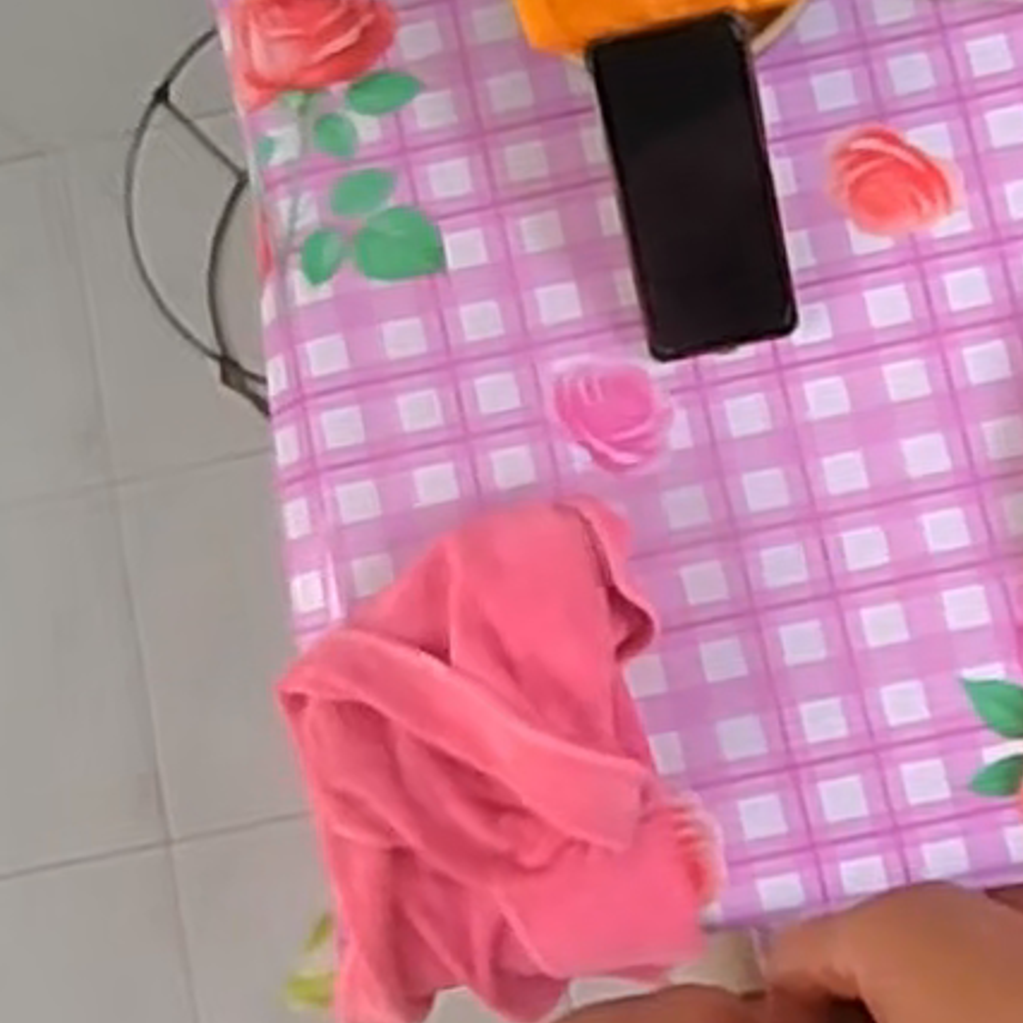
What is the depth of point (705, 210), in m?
0.771
